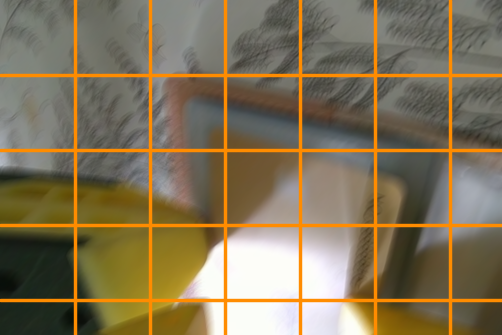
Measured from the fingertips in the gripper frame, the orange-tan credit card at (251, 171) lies 0.3 in to the left, 1.3 in up and 0.9 in forward.
